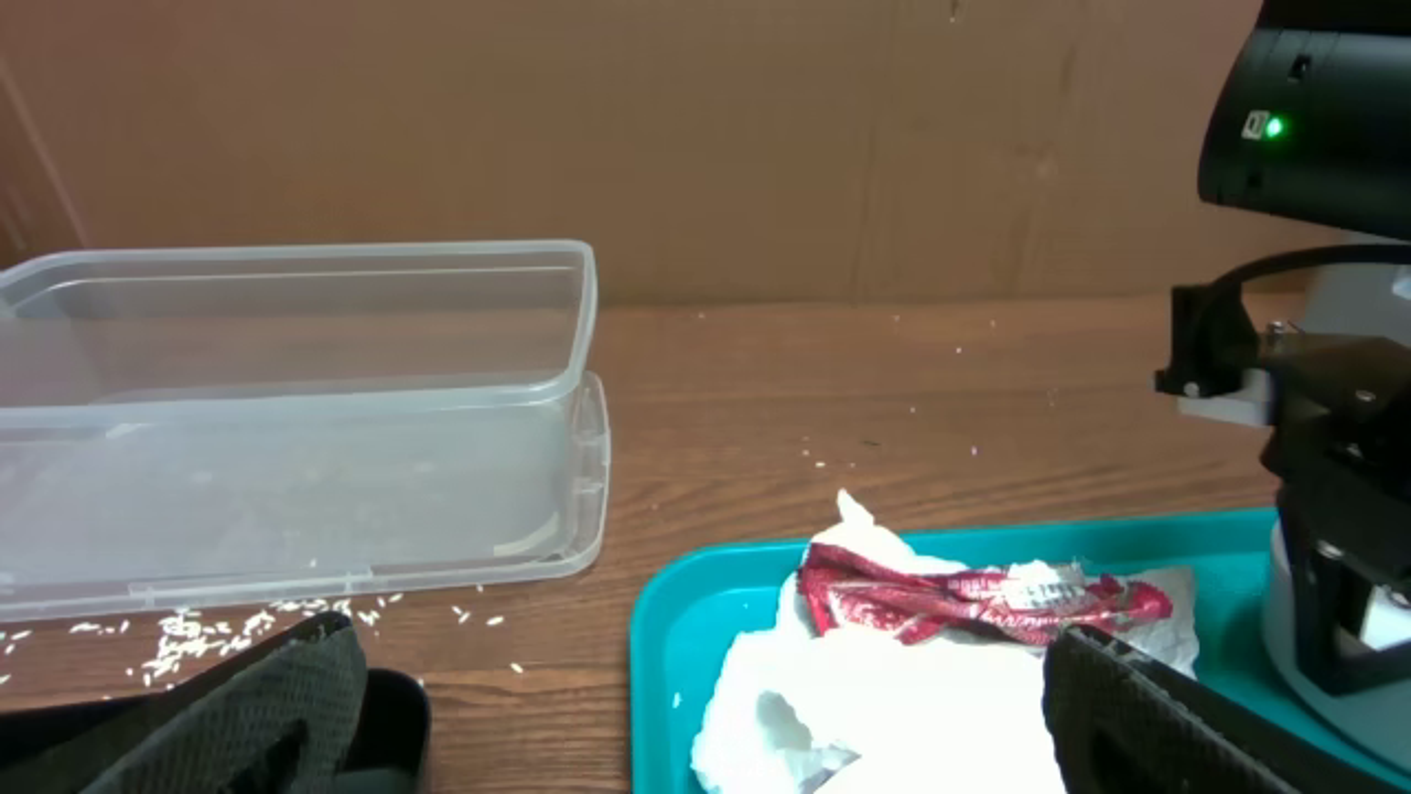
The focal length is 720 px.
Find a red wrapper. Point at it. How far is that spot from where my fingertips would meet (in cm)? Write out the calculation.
Where the fingertips would meet: pixel (702, 653), depth ≈ 9.5 cm
Red wrapper: pixel (854, 592), depth ≈ 29.6 cm
Ahead = object depth - fingertip depth = 29.6 - 9.5 = 20.1 cm
Right of the fingertips ≈ 6.1 cm
Down from the fingertips ≈ 4.6 cm
Straight-line distance = √(ahead² + right² + down²) = √(20.1² + 6.1² + 4.6²) = 21.5 cm
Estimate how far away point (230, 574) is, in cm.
32.4
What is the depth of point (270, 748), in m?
0.077
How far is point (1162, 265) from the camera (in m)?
0.642
